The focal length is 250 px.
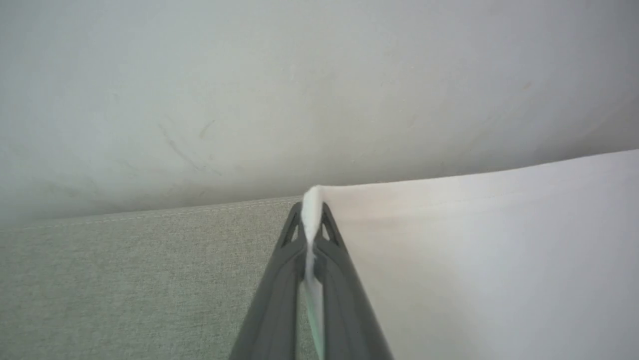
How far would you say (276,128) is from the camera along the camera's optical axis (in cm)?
26.7

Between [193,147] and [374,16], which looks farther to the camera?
[193,147]

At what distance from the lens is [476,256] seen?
0.630ft

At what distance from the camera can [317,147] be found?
0.300m

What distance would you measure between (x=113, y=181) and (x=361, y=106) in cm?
31.3

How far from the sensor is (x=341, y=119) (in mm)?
267

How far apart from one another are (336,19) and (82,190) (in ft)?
1.200

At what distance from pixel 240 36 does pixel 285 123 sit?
96mm

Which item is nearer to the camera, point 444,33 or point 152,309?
point 152,309

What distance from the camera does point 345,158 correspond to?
32.3 centimetres

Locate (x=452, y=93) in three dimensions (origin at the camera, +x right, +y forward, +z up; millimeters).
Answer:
(141, 256, 85)

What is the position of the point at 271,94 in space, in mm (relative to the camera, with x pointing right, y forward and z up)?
(-43, 231, 74)

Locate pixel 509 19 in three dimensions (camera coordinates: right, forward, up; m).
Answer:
(0.160, 0.197, 0.128)

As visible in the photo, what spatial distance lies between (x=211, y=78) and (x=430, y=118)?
0.232 meters

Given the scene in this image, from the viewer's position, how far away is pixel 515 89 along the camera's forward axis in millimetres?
261

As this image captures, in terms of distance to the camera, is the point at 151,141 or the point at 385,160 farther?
the point at 385,160

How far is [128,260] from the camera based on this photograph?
178 millimetres

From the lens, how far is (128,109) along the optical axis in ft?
0.734

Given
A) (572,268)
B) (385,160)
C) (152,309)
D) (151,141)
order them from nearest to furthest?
1. (152,309)
2. (572,268)
3. (151,141)
4. (385,160)

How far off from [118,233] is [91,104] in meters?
0.120

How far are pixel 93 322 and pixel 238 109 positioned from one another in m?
0.193

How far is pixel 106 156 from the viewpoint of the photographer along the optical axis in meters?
0.268

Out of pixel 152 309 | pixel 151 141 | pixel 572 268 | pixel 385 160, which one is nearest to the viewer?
pixel 152 309
